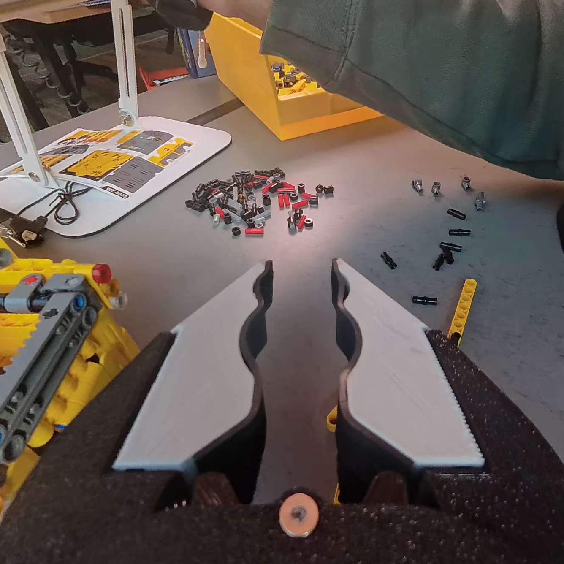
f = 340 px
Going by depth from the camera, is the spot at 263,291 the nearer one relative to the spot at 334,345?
yes
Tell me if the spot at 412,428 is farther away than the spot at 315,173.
no
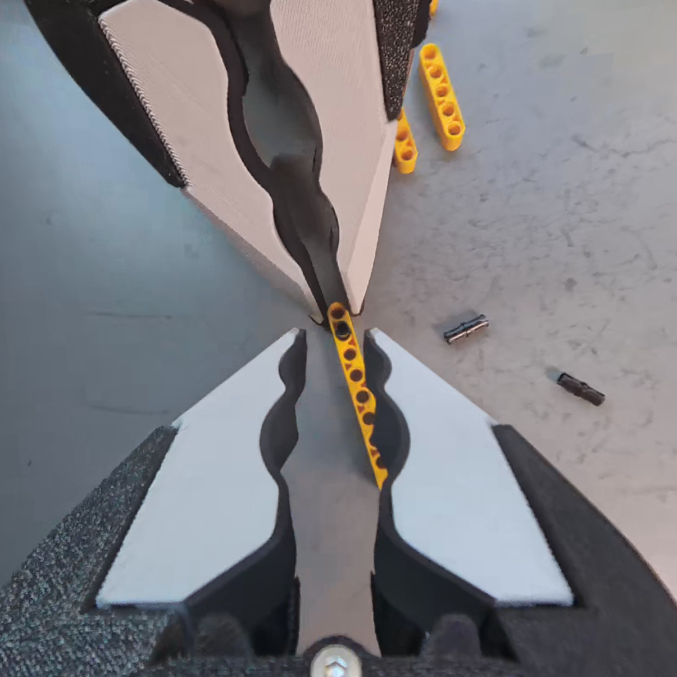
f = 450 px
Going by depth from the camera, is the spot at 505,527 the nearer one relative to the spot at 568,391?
yes
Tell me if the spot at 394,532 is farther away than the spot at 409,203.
no
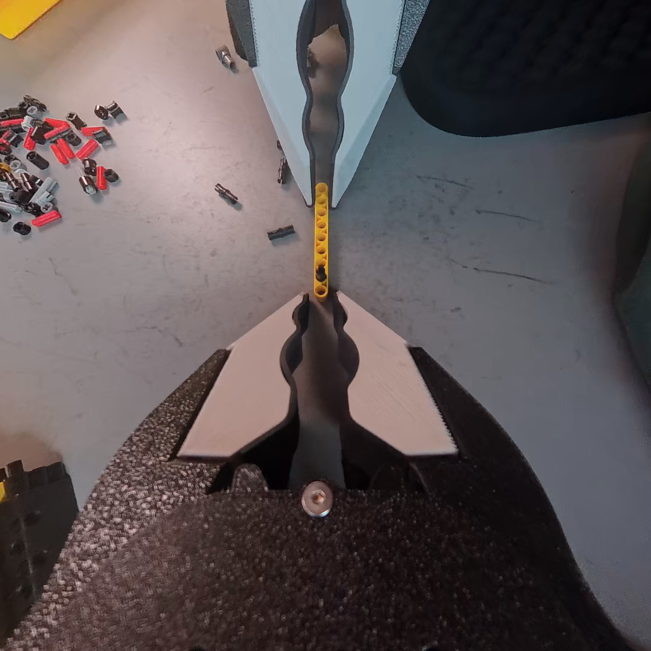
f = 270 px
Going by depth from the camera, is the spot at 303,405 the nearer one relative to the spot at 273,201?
yes
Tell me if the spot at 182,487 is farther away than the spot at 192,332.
no
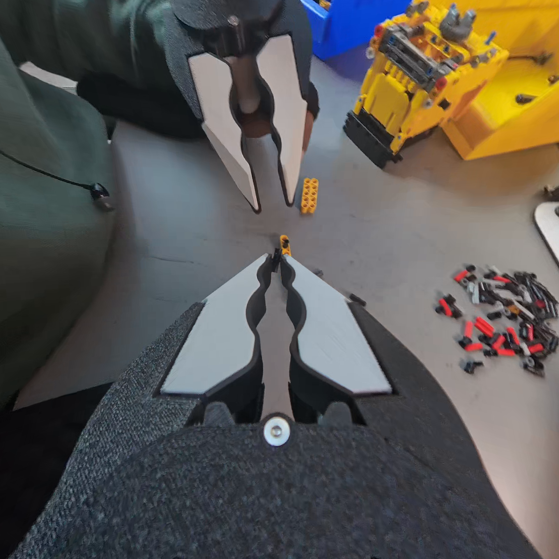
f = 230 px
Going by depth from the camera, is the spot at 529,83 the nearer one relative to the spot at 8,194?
no
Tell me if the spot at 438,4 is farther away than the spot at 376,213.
yes
